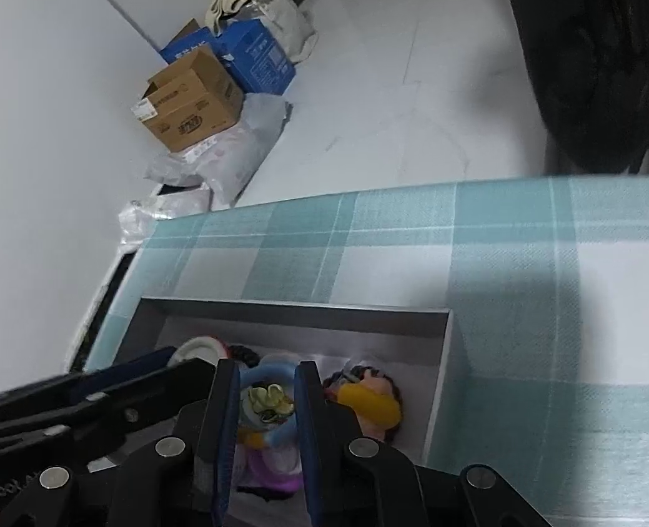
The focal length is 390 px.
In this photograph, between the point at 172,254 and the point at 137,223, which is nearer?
the point at 172,254

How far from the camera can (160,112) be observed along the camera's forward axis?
995 millimetres

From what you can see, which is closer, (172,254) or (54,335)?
(172,254)

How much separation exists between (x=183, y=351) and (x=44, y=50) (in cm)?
114.3

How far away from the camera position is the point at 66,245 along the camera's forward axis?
0.911 metres

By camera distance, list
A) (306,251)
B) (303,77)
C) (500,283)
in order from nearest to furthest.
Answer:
1. (500,283)
2. (306,251)
3. (303,77)

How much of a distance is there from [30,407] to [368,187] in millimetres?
817

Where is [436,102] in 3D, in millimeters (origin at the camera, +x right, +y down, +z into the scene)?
(304, -418, 923)

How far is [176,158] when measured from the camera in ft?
3.536

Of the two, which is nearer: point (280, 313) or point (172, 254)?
point (280, 313)

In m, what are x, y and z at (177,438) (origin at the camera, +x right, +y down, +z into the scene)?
(-0.032, 0.039, 0.075)

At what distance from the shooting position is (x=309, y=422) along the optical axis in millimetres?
87

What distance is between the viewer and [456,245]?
0.691 feet

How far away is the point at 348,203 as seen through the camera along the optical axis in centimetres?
26.7

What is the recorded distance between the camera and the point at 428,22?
1.165 meters

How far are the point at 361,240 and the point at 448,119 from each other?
77.1cm

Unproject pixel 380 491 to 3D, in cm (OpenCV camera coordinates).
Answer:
(1.2, 4.3, 6.4)

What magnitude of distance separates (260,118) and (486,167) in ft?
2.179

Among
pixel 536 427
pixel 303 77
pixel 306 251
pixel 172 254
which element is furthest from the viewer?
pixel 303 77

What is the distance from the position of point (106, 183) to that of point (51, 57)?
1.450 feet

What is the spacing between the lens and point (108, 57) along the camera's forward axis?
0.948m

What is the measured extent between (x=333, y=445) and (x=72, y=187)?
1126mm

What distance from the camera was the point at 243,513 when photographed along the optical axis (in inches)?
6.38
